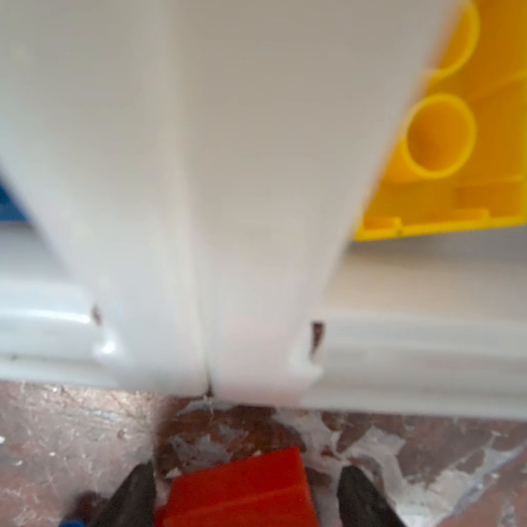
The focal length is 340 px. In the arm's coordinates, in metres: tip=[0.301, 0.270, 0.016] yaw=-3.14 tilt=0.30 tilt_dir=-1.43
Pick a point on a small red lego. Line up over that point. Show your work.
Small red lego: at (242, 525)
Spot straight below the gripper: (239, 478)
Gap right in the picture ≈ 0.001 m
Gap up in the picture ≈ -0.005 m
Picture right, in the arm's axes = (cos(yaw), sin(yaw)) = (cos(-3.14), sin(-3.14)) = (-1.000, -0.002)
Picture up, in the arm's axes = (-sin(yaw), cos(yaw)) = (0.002, -1.000)
Move = gap right * picture right + gap up * picture up = 0.001 * (-1.000, -0.002) + (-0.005) * (0.002, -1.000) = (-0.001, 0.005) m
New position = tip + move = (0.301, 0.270) + (-0.001, 0.005) = (0.300, 0.275) m
Distance to move = sqrt((-0.001)^2 + 0.005^2) = 0.005 m
Already lined up (within 0.02 m)? 0.005 < 0.02, so yes
